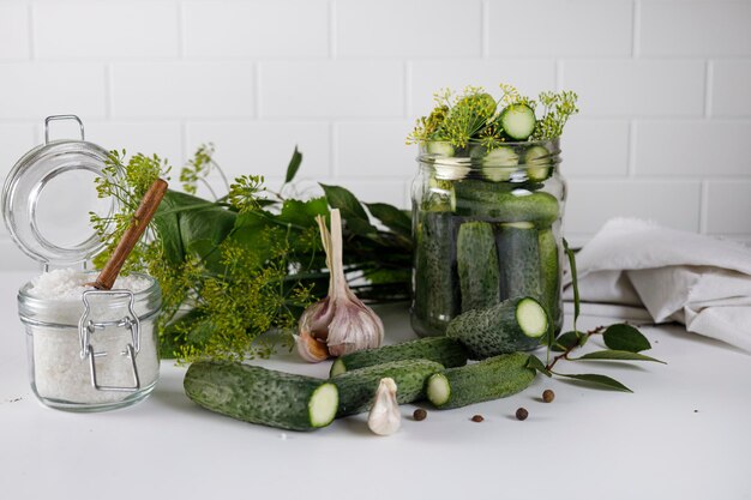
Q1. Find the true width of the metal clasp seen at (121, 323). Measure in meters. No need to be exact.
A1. 0.04 m, roughly.

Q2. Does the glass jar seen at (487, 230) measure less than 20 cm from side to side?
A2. yep

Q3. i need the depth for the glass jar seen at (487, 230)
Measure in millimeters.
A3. Roughly 1086 mm from the viewpoint.

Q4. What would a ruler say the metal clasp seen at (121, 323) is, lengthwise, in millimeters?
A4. It's 67 mm long.

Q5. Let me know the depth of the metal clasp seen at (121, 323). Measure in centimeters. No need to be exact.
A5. Looks like 98 cm.

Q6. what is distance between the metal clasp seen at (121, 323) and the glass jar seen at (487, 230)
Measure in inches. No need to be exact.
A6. I get 11 in.

